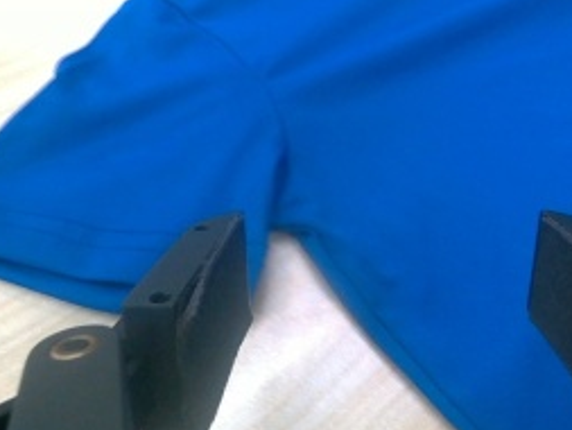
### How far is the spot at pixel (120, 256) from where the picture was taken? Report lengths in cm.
~17.3 cm

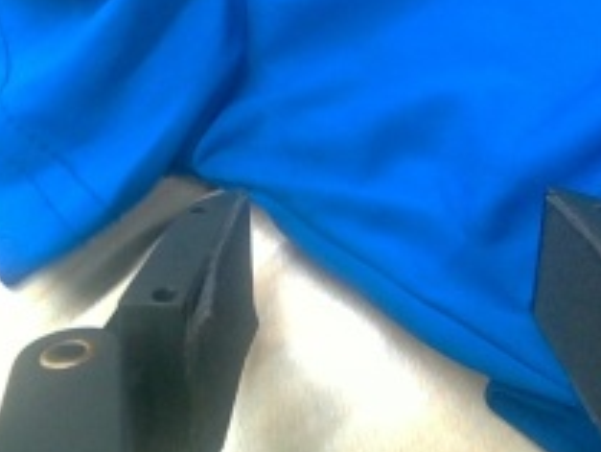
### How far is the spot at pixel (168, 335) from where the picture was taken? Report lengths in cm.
~7.2 cm

